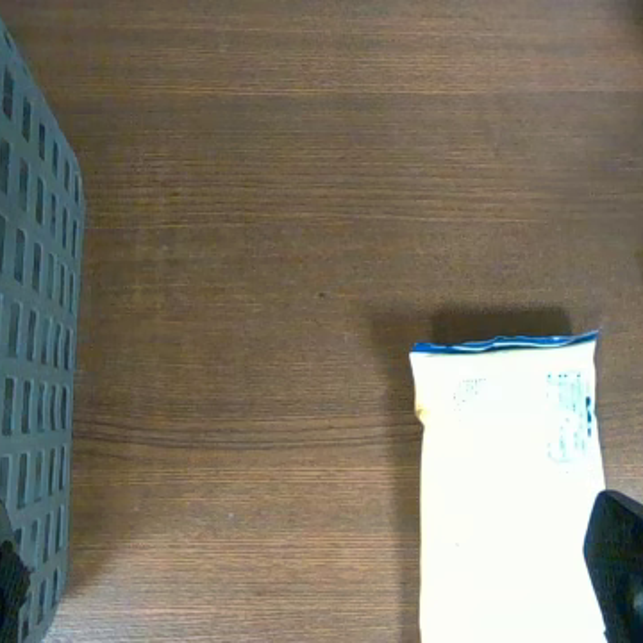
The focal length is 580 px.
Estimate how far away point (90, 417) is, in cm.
41.5
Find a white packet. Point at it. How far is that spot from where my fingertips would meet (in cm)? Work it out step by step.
Where the fingertips would meet: pixel (300, 528), depth ~ 9.5 cm
White packet: pixel (506, 390), depth ~ 38.2 cm
Ahead = object depth - fingertip depth = 38.2 - 9.5 = 28.7 cm
Right of the fingertips ~ 13.3 cm
Down from the fingertips ~ 1.0 cm
Straight-line distance = sqrt(ahead**2 + right**2 + down**2) = sqrt(28.7**2 + 13.3**2 + 1.0**2) = 31.6 cm
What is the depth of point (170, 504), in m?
0.405
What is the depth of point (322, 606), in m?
0.393
